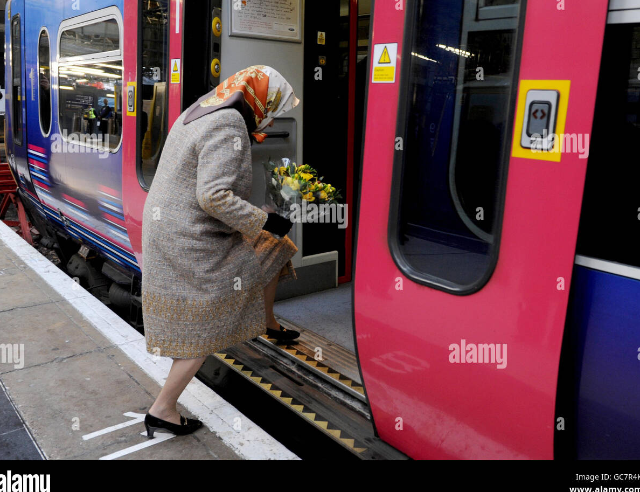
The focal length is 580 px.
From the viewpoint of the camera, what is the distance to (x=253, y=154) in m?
3.77

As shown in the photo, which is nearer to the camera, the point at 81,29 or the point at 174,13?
the point at 174,13

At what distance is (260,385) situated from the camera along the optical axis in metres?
3.06

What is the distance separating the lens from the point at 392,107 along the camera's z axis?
79.3 inches

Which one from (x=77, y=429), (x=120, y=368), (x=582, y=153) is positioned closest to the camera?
(x=582, y=153)

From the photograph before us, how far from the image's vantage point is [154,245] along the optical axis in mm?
2319

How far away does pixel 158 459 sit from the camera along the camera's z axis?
2.43 meters

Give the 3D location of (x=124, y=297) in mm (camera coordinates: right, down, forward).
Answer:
(-1601, 423, 4725)

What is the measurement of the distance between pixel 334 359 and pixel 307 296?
1.10 m

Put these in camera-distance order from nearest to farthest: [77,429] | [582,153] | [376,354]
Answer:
[582,153]
[376,354]
[77,429]

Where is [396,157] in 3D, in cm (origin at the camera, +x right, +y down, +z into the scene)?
(27, -31, 203)

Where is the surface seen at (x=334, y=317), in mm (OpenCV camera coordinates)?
(100, 484, 3907)

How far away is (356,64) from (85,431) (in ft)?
10.5

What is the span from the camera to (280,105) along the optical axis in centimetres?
243

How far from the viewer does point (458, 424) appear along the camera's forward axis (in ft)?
6.40

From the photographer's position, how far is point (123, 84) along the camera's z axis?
160 inches

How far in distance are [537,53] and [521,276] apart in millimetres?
626

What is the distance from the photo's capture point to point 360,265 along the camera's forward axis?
221 cm

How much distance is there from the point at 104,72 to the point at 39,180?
8.04 ft

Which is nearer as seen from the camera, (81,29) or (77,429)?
(77,429)

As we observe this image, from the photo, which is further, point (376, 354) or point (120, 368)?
point (120, 368)

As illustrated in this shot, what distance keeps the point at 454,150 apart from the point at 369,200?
1.30 feet

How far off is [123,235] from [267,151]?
1354 millimetres
